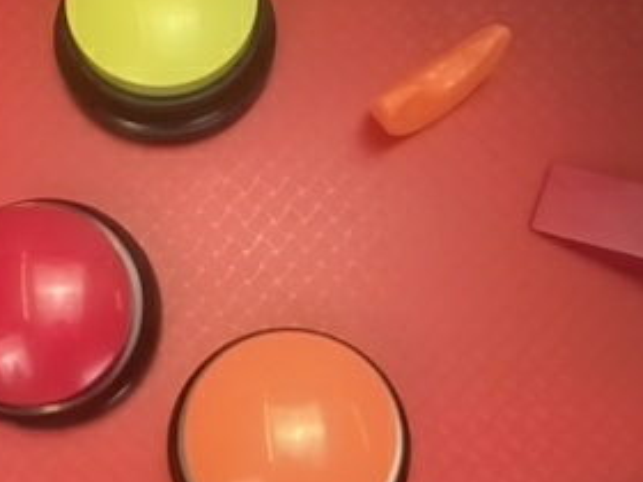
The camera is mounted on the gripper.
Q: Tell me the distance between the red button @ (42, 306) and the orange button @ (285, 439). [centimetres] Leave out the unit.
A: 9.4
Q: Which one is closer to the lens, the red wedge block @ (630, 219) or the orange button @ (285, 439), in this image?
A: orange button
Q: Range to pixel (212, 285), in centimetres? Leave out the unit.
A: 29.6
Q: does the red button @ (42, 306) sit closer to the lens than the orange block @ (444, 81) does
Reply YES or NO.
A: YES.
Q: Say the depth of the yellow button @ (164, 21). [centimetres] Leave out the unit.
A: 28.6
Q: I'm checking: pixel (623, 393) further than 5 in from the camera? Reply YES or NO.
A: YES.
